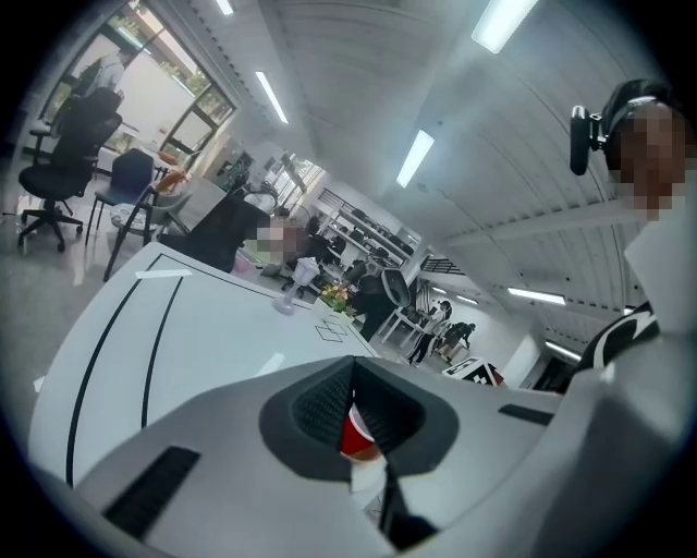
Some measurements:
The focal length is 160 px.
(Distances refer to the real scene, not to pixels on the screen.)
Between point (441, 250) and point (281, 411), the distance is 4.25 meters.
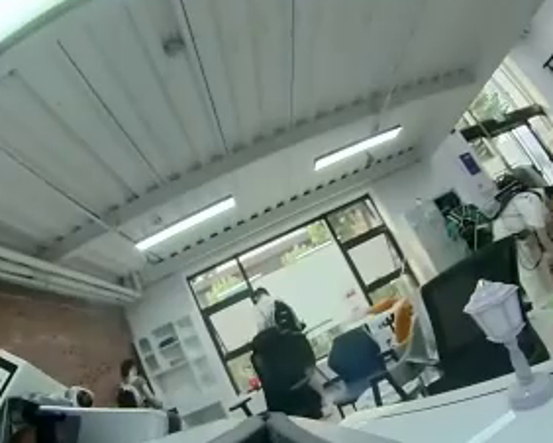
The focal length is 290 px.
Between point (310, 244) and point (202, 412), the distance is 2.89 meters.
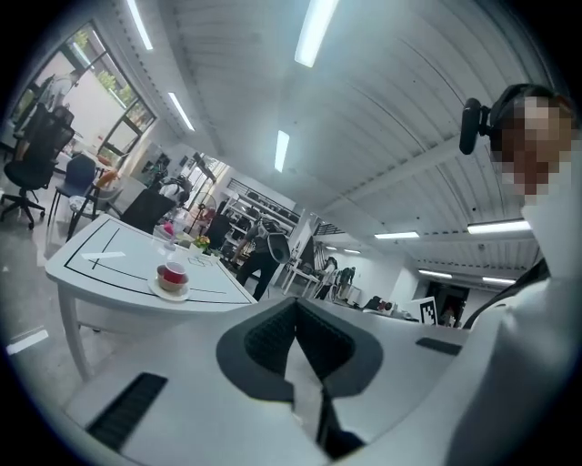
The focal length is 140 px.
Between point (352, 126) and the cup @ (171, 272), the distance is 2.26 meters.
